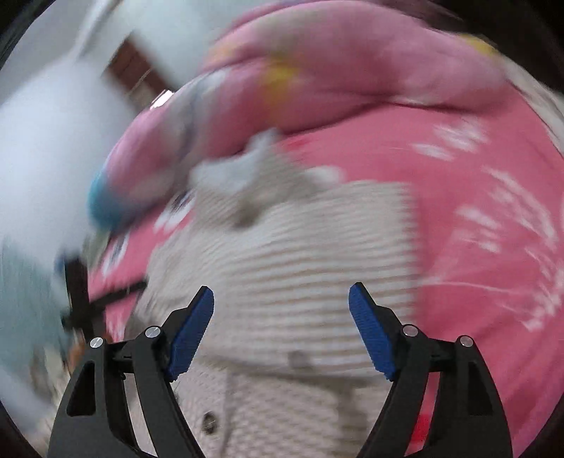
Do you think pixel (244, 89) or the garment located at (300, 268) is closer to the camera? Answer: the garment located at (300, 268)
Do you think pixel (231, 401) or pixel (397, 152) is closer to the camera? Answer: pixel (231, 401)
Do you think pixel (117, 113) or pixel (340, 171) is closer to the camera? Answer: pixel (340, 171)
Do you think pixel (137, 315) or pixel (195, 370) is closer to the camera? Answer: pixel (195, 370)
Measure the straight-line distance from pixel (231, 401) to pixel (244, 89). Answer in centimeters. Roughly is fine. Write numbers in words. Answer: fifty-two centimetres
